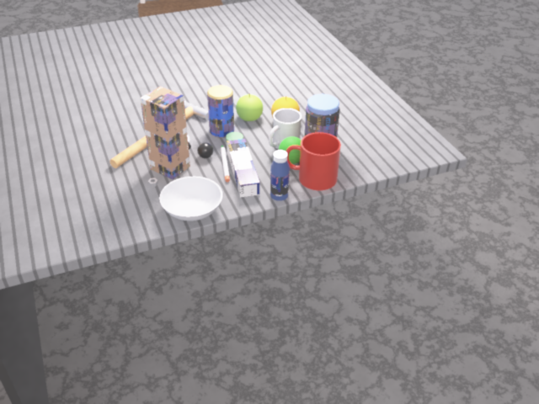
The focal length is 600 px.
(1) please estimate depth for the bowl near (191, 198)
(Unit: feet)
Solution: 4.5 feet
(2) The point at (349, 229) and the bottle near (280, 176): which one is nearer to the camera?
Solution: the bottle near (280, 176)
(3) The box near (242, 167) is how far from the camera, in feet?
Solution: 4.6 feet
